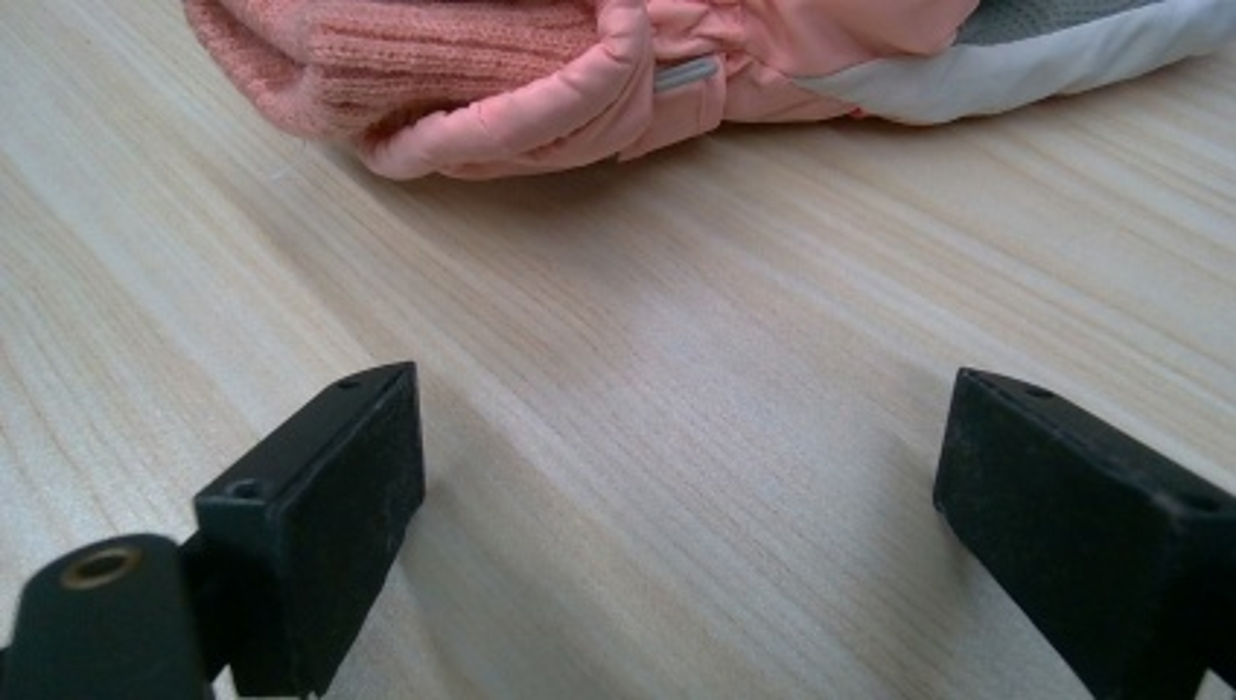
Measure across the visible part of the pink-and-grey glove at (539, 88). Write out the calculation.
Real size ~ 16.6 cm
Edges: (240, 88), (1088, 88)
Size in the image = 1088 - 240 = 848 px
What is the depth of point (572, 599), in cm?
9.3
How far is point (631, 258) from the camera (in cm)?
12.3
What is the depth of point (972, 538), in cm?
8.1
